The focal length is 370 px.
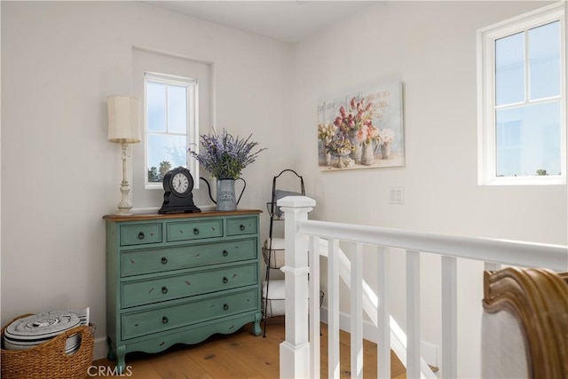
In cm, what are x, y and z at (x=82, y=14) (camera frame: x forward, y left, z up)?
(257, 139, 120)

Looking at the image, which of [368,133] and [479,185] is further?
[368,133]

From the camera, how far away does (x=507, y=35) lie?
2.20 meters

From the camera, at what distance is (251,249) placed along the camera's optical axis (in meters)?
2.95

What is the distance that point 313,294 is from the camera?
151 cm

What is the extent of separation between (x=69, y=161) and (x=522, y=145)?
282cm

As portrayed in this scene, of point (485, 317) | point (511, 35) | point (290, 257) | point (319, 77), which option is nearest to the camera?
point (485, 317)

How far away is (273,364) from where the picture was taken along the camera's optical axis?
8.09 feet

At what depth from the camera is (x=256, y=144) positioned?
3.34 m

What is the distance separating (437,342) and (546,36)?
1.92 metres

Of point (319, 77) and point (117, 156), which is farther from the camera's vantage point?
point (319, 77)

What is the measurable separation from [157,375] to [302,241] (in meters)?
1.46

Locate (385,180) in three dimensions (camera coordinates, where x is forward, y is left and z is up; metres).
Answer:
(2.79, -0.76, 0.07)

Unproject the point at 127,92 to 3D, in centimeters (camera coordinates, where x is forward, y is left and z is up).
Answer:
(273, 114, 71)

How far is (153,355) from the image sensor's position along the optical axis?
2582mm

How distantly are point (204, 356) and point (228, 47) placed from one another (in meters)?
2.49

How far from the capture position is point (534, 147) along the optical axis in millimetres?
2062

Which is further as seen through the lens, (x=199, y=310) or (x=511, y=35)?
(x=199, y=310)

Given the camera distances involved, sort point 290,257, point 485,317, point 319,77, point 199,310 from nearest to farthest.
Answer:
point 485,317 < point 290,257 < point 199,310 < point 319,77

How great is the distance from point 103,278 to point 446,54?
277cm

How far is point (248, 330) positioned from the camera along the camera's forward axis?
9.98ft

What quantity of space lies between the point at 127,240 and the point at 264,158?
4.87 ft

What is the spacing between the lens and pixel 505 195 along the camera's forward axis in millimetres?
2125
